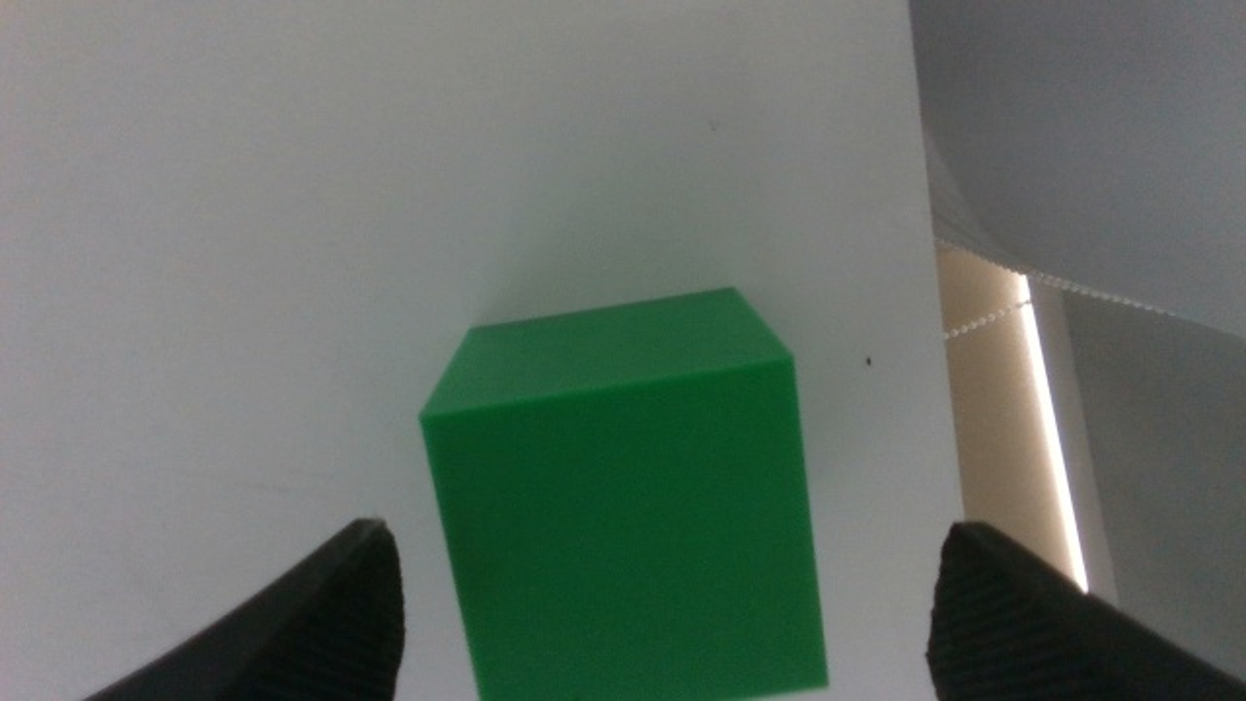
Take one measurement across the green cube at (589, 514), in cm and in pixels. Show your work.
Real span ≈ 4.9 cm
Edge pixels: (447, 535), (805, 484)
Span in pixels = √((805 − 447)² + (535 − 484)²) = 362 px
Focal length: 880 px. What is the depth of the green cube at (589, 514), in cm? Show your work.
Depth = focal length × real span ÷ span in pixels = 880 × 4.9 ÷ 362 = 11.9 cm
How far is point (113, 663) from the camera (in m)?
0.180
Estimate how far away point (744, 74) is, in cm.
15.8
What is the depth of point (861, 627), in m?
0.188
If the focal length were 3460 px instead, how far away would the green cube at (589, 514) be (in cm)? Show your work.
Depth = focal length × real span ÷ span in pixels = 3460 × 4.9 ÷ 362 = 46.8 cm
